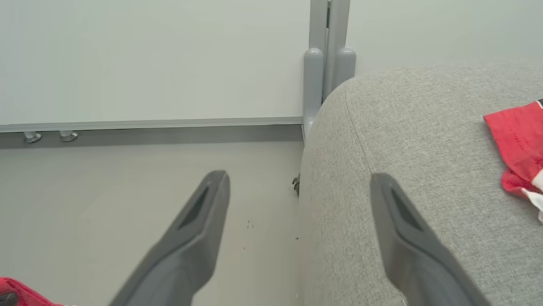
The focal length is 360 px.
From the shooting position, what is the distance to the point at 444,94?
309mm

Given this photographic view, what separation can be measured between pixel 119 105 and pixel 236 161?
0.929 ft

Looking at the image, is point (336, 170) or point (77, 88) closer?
point (336, 170)

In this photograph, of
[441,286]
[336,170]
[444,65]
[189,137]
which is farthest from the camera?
[189,137]

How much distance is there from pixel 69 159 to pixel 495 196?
86.0 centimetres

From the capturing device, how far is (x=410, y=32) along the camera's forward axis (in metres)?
0.69

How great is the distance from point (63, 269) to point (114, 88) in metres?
0.37

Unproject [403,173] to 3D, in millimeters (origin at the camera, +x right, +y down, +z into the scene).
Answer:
(94, 15, 248)

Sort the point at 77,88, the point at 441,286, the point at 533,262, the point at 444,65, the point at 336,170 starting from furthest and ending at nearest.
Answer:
the point at 77,88 → the point at 444,65 → the point at 336,170 → the point at 533,262 → the point at 441,286

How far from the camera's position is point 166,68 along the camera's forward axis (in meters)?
0.74

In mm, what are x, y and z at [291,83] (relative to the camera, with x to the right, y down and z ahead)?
(44, -147, 760)

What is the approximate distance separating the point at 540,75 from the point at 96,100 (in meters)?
0.78

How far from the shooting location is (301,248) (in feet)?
1.23

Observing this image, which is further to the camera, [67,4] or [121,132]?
[121,132]

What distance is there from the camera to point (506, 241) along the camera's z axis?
0.607 feet

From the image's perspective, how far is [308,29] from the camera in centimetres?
69.2

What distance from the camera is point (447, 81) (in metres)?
0.33

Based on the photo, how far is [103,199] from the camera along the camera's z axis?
72.2cm

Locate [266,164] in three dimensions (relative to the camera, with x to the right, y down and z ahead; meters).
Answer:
(-0.009, 0.028, 0.789)

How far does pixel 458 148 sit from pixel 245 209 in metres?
0.49

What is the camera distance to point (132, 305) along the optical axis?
68 millimetres

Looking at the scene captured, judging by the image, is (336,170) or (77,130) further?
(77,130)

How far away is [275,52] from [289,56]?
0.03 metres
